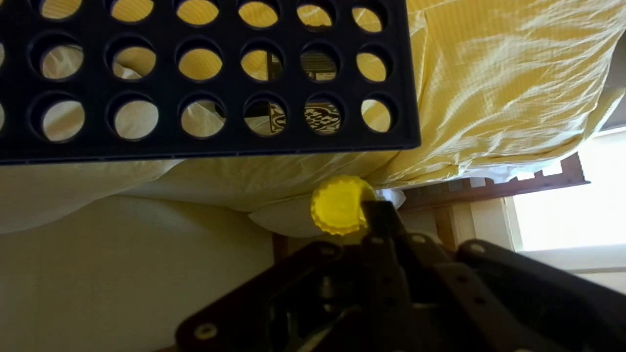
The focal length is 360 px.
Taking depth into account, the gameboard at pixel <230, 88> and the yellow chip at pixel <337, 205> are 4 in apart.
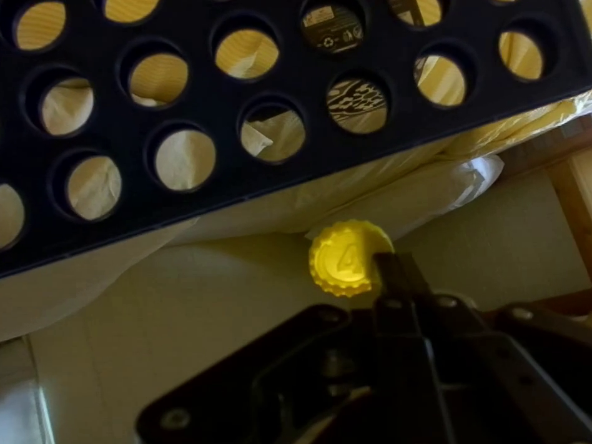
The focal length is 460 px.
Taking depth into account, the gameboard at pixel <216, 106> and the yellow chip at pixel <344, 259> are 3 in apart.
